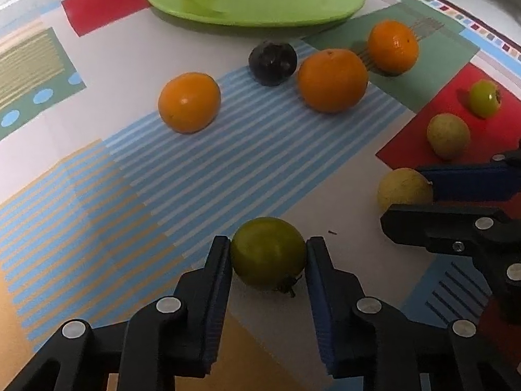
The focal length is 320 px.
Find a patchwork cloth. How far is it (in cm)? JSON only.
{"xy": [12, 186], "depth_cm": 14.3}
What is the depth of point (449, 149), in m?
0.163
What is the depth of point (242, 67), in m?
0.215
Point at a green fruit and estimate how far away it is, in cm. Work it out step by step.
Pixel: (268, 251)
Edge pixels: (260, 289), (275, 217)
Size in pixels = sqrt((275 - 260)^2 + (289 - 217)^2) = 74 px
Real size ≈ 2.7 cm
Distance from the camera = focal length * real size / size in pixels = 320 * 2.7 / 74 = 11.7 cm
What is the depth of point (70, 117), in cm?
17.7
